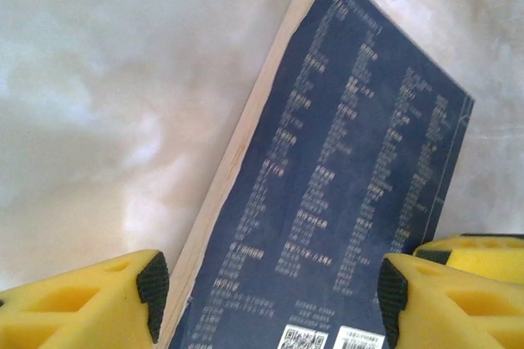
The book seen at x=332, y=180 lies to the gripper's right.
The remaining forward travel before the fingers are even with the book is 6cm.
